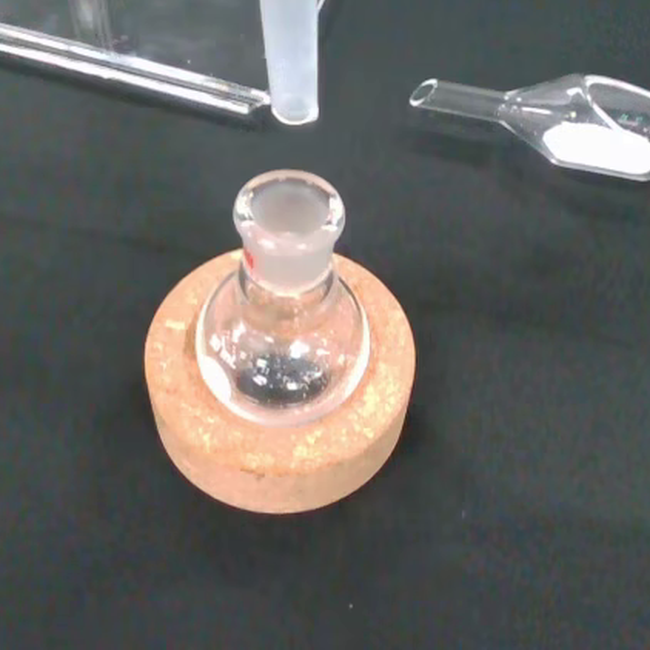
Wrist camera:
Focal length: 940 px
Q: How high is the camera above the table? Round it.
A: It's 0.27 metres up.
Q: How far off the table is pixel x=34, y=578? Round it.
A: Its height is 0.00 metres.
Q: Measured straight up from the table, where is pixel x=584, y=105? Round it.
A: It's 0.02 metres up.
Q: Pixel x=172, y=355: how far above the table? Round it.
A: It's 0.03 metres up.
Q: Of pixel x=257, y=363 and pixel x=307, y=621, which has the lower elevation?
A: It's pixel x=307, y=621.
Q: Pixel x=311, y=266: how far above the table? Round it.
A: It's 0.07 metres up.
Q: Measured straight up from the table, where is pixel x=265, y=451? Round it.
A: It's 0.03 metres up.
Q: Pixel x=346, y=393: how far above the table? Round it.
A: Its height is 0.03 metres.
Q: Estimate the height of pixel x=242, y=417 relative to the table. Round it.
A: It's 0.03 metres up.
